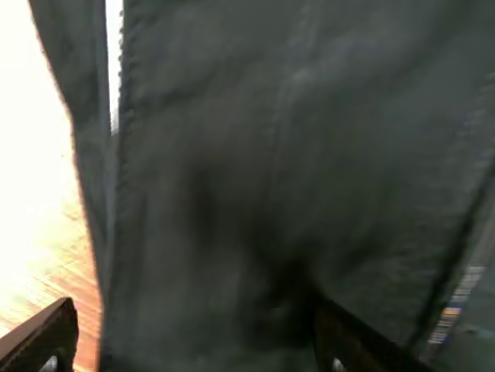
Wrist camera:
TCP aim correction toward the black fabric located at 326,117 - 4.0 centimeters to the right, 4.7 centimeters up.
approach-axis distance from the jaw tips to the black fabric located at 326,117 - 3.3 centimeters.
